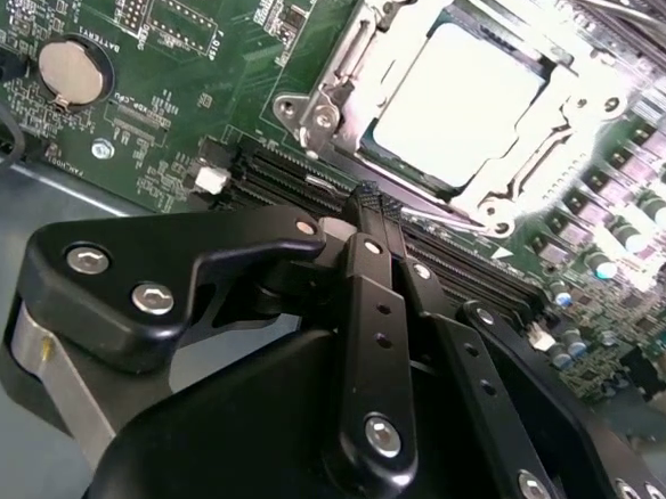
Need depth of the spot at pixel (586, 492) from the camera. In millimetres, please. about 79 mm
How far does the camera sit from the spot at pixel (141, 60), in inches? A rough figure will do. about 6 in
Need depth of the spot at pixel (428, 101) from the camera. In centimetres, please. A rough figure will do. about 14 cm
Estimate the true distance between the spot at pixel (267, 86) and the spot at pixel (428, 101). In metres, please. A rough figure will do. about 0.05 m
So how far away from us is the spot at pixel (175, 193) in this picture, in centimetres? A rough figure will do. about 17 cm
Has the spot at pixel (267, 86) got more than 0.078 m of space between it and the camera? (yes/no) yes
